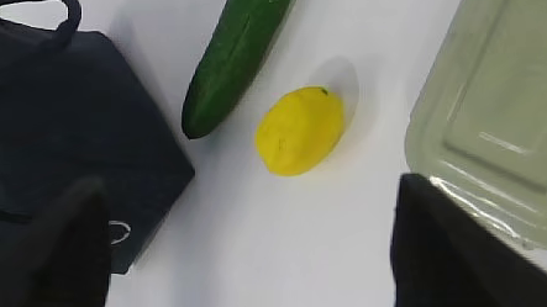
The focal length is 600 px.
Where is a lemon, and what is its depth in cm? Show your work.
Location: (300, 131)
Edge pixels: (266, 165), (337, 94)
Apparent size = sqrt((337 - 266)^2 + (165 - 94)^2) = 100 px
Physical size ≈ 6.5 cm
Depth = focal length * physical size / apparent size = 600 * 6.5 / 100 = 39.0 cm
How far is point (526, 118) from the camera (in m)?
0.265
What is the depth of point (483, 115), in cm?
27.9
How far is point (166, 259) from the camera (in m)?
0.509
